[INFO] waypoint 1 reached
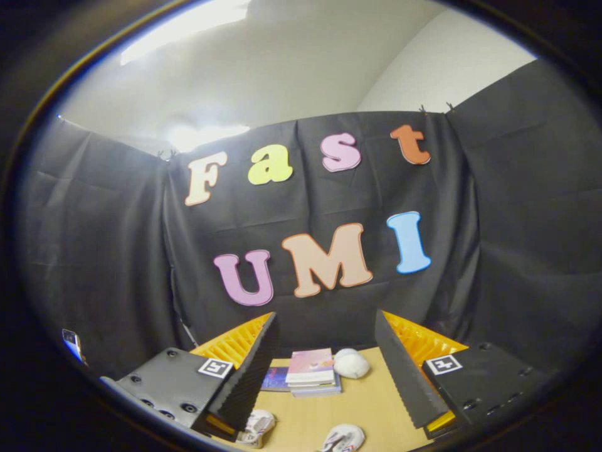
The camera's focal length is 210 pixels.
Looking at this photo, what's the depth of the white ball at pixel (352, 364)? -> 0.528 meters
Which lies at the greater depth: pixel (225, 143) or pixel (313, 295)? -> pixel (225, 143)
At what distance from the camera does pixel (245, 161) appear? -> 1.073 meters
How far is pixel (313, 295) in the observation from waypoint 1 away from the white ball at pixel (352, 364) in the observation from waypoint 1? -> 0.429 meters
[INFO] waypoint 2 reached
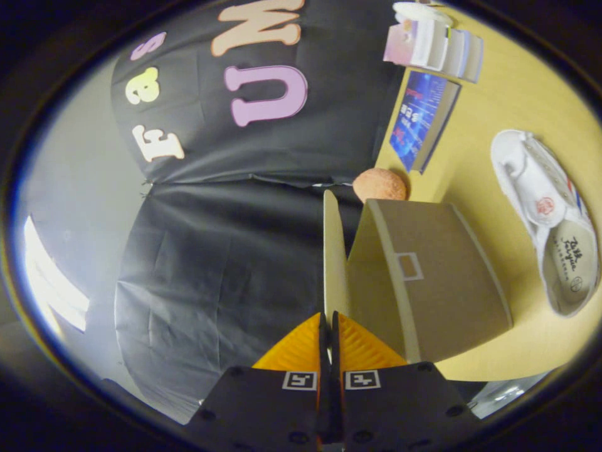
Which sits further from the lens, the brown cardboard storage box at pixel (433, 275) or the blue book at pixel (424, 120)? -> the blue book
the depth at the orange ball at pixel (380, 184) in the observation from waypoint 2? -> 0.494 meters
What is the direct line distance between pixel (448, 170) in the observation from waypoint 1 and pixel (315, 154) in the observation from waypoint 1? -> 0.726 meters
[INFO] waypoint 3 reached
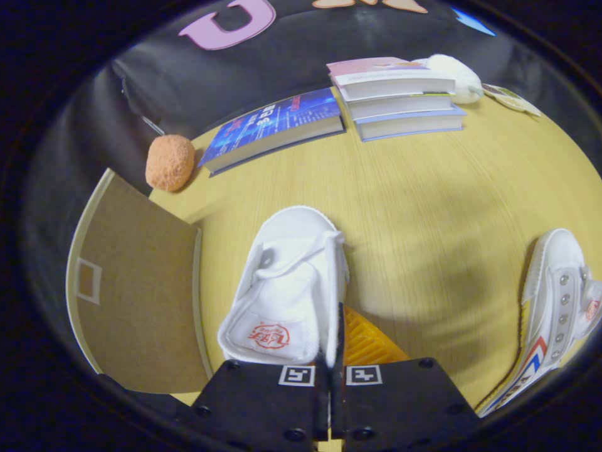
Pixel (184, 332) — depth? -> 0.181 meters
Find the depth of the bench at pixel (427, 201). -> 0.183 meters
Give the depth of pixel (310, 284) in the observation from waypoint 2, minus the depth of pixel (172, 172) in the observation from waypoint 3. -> 0.360 meters
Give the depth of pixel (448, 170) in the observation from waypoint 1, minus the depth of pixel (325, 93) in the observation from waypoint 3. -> 0.541 meters
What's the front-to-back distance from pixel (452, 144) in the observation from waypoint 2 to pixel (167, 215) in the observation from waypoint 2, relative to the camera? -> 0.660 meters
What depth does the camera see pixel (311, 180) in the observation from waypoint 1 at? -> 0.991 meters
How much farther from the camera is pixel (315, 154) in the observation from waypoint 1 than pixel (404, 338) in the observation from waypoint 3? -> 0.878 meters
